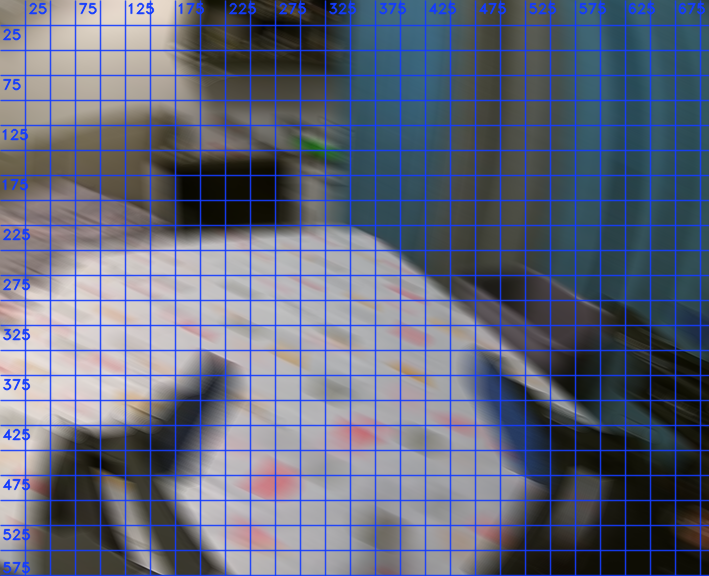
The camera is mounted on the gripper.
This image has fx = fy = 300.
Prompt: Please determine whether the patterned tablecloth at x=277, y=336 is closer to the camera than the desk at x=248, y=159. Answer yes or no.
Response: yes

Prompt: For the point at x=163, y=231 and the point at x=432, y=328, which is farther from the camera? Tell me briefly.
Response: The point at x=163, y=231 is further away.

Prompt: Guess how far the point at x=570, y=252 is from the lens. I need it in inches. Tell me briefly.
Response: The camera is 18.5 inches from the point at x=570, y=252.

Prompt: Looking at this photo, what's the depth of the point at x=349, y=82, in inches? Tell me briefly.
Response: I'd estimate 46.4 inches.

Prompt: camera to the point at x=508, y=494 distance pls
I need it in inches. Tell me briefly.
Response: It's about 7.1 inches away.

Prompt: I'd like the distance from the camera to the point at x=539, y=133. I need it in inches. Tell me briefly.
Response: Somewhere near 17.8 inches.

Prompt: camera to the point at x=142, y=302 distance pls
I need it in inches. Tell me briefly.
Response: It's about 14.6 inches away.

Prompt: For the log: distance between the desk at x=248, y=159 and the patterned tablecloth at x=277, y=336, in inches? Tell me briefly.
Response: Looks like 49.3 inches.

